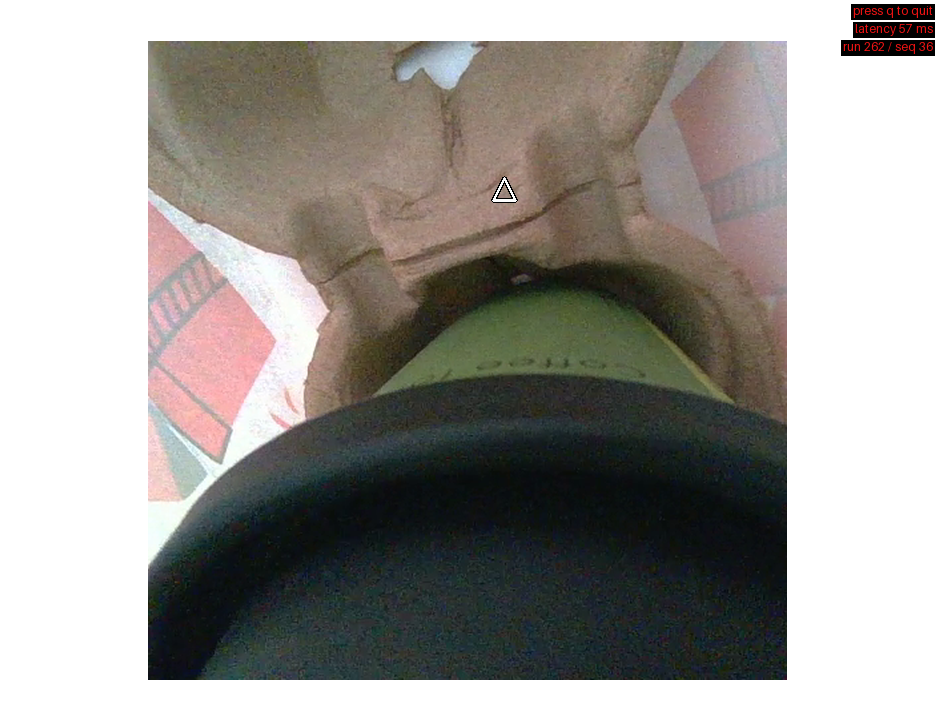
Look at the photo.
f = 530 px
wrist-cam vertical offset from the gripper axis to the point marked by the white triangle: 6cm up
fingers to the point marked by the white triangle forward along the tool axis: 5cm
